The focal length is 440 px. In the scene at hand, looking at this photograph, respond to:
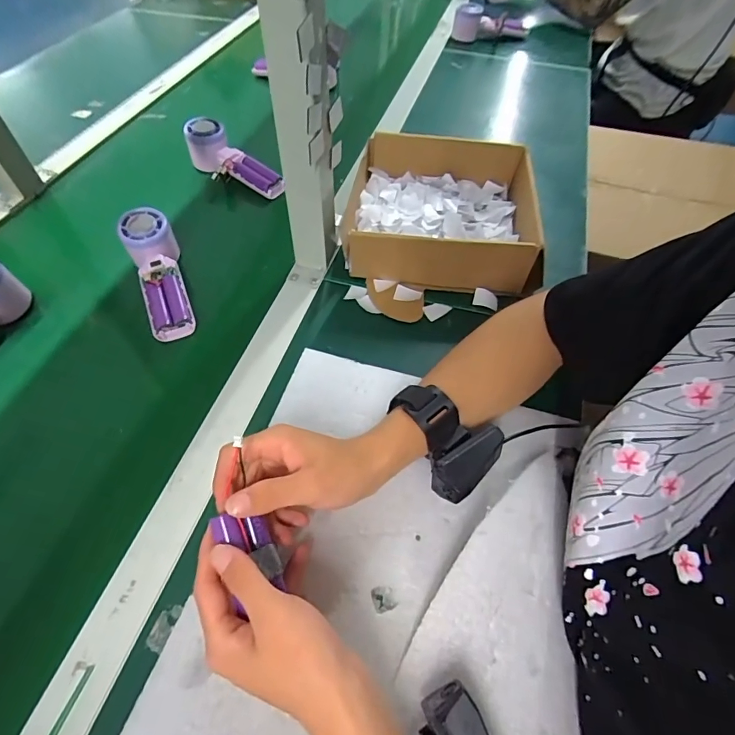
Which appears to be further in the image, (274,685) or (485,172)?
(485,172)

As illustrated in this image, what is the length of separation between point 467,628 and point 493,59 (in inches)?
40.13

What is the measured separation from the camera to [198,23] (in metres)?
1.019

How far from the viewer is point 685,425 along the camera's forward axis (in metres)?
0.245

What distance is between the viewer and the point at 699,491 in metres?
0.222

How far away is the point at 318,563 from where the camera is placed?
0.334 metres

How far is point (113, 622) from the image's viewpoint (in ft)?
1.039

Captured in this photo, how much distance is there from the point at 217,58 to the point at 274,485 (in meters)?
0.871

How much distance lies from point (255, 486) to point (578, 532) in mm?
210

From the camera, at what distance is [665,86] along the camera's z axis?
105.2 cm

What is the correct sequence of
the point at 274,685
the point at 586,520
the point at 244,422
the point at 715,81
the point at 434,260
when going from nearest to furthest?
the point at 274,685, the point at 586,520, the point at 244,422, the point at 434,260, the point at 715,81

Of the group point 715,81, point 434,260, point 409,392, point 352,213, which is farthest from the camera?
point 715,81

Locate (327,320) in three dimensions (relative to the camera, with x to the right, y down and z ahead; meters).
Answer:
(-0.046, -0.054, 0.490)

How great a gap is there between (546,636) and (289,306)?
0.376m

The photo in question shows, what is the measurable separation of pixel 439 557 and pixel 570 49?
3.546ft

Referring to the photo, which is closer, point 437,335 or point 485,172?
point 437,335

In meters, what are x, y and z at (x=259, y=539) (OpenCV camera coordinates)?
(-0.073, 0.115, 0.293)

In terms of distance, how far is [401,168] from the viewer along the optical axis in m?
0.591

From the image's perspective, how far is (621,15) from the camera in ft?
3.448

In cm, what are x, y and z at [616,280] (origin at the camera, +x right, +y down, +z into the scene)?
(18.2, -6.4, 32.3)

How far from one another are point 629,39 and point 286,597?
1404 millimetres

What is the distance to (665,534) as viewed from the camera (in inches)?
9.38

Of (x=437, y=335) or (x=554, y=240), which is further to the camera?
(x=554, y=240)
